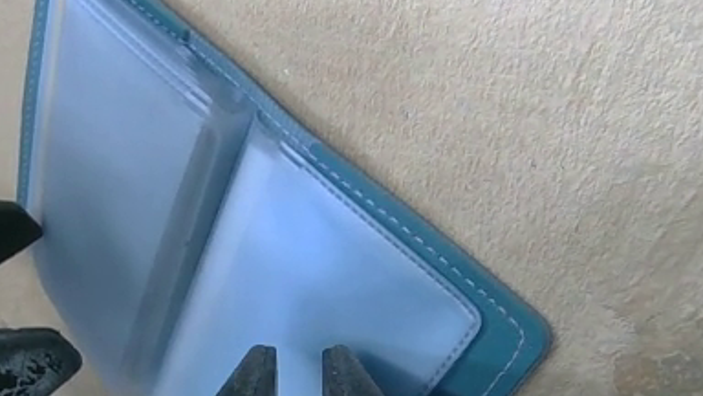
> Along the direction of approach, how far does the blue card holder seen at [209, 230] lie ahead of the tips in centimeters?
Around 3.5 centimetres to go.
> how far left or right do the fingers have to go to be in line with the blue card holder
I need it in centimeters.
Maybe 2.1 centimetres to the left.
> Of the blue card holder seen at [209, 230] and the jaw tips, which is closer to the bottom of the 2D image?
The jaw tips are nearer the bottom of the 2D image than the blue card holder seen at [209, 230].
